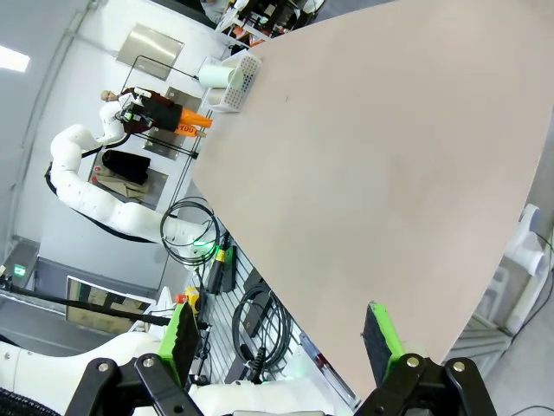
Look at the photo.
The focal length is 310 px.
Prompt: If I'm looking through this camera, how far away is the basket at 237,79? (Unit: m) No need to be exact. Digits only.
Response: 0.9

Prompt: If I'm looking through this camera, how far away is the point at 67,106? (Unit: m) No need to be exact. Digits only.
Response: 3.3

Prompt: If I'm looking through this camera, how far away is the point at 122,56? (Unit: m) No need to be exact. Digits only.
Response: 3.5

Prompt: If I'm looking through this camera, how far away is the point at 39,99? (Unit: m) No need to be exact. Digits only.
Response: 3.0

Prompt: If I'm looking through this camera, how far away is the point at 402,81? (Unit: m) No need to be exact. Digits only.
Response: 0.4

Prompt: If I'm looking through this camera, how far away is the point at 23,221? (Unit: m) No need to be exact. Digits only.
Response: 3.4

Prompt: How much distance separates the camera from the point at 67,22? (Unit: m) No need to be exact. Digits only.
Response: 2.7

